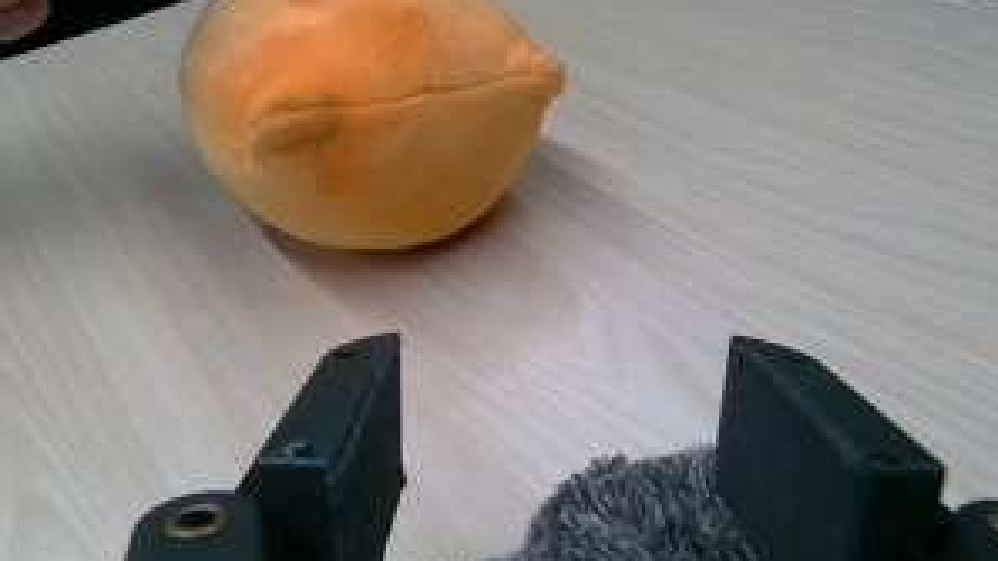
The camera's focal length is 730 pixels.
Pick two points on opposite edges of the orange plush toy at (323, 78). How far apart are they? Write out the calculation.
Real size ≈ 12.0 cm
Opposite edges: (202, 17), (514, 174)
Size in pixels = sqrt((514 - 202)^2 + (174 - 17)^2) = 349 px
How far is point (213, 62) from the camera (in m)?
0.24
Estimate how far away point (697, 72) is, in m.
0.39
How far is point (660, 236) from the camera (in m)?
0.28
